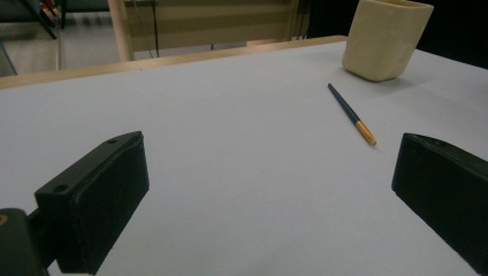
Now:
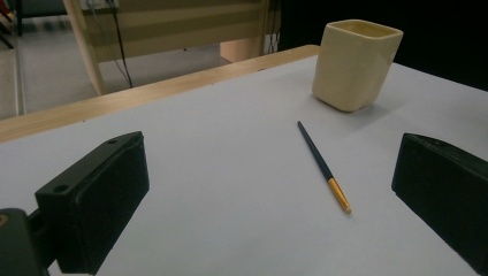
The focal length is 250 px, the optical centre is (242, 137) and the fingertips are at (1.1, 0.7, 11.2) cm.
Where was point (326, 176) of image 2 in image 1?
[354, 120]
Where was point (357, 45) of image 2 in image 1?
[389, 14]
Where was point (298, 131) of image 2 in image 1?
[328, 90]
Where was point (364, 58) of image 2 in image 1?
[394, 26]
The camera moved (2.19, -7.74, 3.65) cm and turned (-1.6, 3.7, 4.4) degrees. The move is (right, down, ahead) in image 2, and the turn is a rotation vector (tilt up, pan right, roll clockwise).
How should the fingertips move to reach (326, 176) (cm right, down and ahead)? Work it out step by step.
Same point in image 1: (354, 120)
Lens distortion: small
Without the rotation = (354, 120) rotated by (1.6, -3.7, -4.4) degrees = (334, 106)
Shift in y = 106 - 176 = -70 px
Pixels from centre = 106 - 137 = -31 px
Depth = (focal length · move down - pixels from centre · move ahead) / shift = (250 · (-7.74) - (-31) · 3.65) / (-70) = (-1935 - (-113.15)) / (-70) = -1821.85 / (-70) = 26.0 cm
Right of the camera = (x - centre x) · depth / focal length = (326 - 242) · 26.0 / 250 = 8.7 cm
Down from the camera = (y - centre y) · depth / focal length = (176 - 137) · 26.0 / 250 = 4.1 cm
Offset = (right, down, depth) - fingertips = (8.7, 4.1, 26.0) - (1.1, 0.7, 11.2) = (7.6, 3.4, 14.8) cm
Between the fingers? no
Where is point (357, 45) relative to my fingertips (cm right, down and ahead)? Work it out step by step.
Same point in image 1: (389, 14)
Lens distortion: small
Without the rotation = (389, 14) rotated by (1.6, -3.7, -4.4) degrees = (360, -1)
Shift in y = -1 - 45 = -46 px
Pixels from centre = -1 - 137 = -138 px
Depth = (focal length · move down - pixels from centre · move ahead) / shift = (250 · (-7.74) - (-138) · 3.65) / (-46) = (-1935 - (-503.7)) / (-46) = -1431.3 / (-46) = 31.1 cm
Right of the camera = (x - centre x) · depth / focal length = (357 - 242) · 31.1 / 250 = 14.3 cm
Down from the camera = (y - centre y) · depth / focal length = (45 - 137) · 31.1 / 250 = -11.4 cm
Offset = (right, down, depth) - fingertips = (14.3, -11.4, 31.1) - (1.1, 0.7, 11.2) = (13.2, -12.1, 19.9) cm
Between the fingers? no
